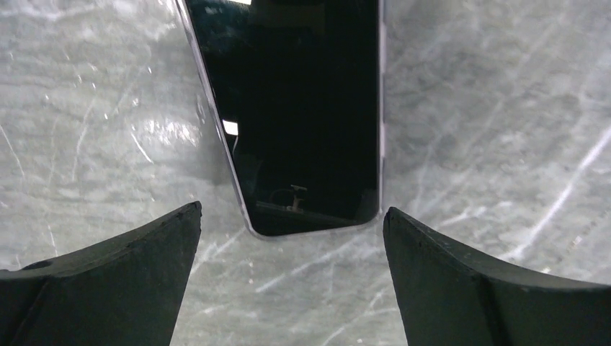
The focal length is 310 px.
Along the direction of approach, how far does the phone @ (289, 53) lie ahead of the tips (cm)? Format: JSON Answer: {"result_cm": 3.8}
